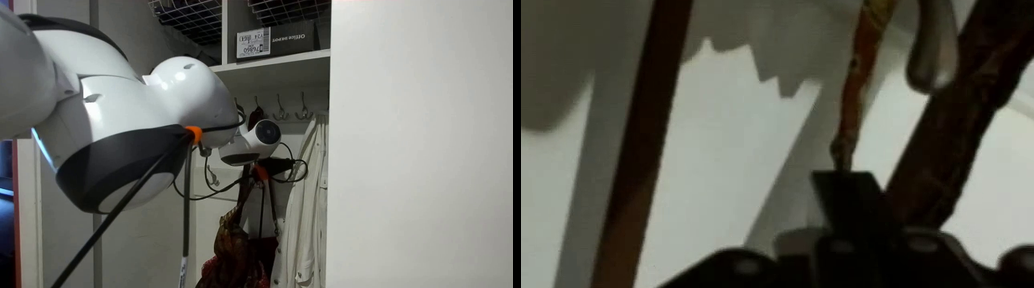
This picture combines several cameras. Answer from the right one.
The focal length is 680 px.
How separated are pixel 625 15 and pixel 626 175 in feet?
0.146

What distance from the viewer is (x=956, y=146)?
6.89 inches

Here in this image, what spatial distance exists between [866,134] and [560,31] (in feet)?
0.384

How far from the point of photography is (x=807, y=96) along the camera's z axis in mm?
232

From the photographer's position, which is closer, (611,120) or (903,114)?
(611,120)

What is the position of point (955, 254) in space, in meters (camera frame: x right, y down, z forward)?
(0.032, 0.020, 0.127)

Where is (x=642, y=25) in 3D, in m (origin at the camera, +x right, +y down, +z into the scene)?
(-0.038, -0.034, 0.190)

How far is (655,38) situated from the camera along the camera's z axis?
177 mm

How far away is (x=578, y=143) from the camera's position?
0.617 feet

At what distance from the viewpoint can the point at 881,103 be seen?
0.247 meters

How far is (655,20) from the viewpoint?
0.582 ft

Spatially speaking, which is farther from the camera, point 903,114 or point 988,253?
point 988,253

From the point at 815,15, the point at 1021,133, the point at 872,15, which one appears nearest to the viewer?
the point at 872,15

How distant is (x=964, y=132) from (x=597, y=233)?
0.107 metres

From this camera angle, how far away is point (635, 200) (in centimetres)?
18.3

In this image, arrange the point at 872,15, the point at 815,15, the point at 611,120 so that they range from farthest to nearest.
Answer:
the point at 815,15, the point at 611,120, the point at 872,15

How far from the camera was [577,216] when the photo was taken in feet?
0.635

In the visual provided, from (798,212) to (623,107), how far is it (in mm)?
81

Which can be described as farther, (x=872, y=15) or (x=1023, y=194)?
(x=1023, y=194)

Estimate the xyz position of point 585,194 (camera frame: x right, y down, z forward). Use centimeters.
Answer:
(-5.6, 1.5, 19.3)

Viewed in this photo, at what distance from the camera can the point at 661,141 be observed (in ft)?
0.600

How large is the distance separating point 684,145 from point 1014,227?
0.657 ft

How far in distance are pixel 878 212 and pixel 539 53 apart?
0.319 ft
